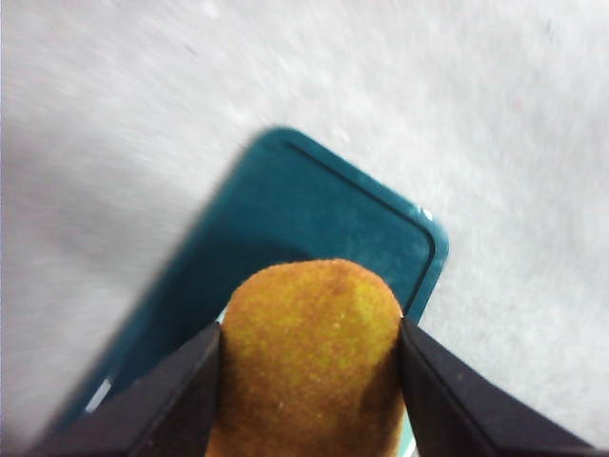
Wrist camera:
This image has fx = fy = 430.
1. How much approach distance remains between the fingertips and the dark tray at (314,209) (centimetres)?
19.1 centimetres.
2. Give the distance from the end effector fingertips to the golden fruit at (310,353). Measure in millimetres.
Estimated at 20 millimetres.
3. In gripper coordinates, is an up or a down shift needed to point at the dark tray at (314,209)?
Go down.
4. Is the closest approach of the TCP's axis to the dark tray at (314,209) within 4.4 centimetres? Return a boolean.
True
